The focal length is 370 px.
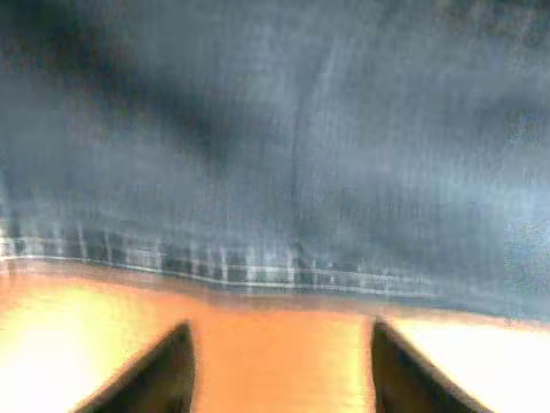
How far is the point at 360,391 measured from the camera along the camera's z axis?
0.645ft

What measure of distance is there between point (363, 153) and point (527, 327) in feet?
0.42

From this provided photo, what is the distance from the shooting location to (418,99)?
161mm

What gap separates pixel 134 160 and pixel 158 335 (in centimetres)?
8.8

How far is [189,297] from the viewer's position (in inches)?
7.23

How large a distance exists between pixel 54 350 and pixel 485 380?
226mm

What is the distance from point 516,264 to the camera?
0.586ft

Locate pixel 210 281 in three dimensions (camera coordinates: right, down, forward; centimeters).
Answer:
(-3.1, 3.6, 18.1)

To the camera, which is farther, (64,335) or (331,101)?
(64,335)

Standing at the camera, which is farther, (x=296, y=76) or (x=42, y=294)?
(x=42, y=294)

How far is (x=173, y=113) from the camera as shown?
16.1 cm

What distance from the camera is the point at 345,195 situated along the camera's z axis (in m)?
0.17

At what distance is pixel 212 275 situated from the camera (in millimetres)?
180

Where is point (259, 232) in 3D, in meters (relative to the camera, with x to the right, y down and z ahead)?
(-0.007, 0.012, 0.175)

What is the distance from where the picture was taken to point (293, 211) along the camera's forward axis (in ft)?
0.57

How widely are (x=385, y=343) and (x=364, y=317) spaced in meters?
0.11
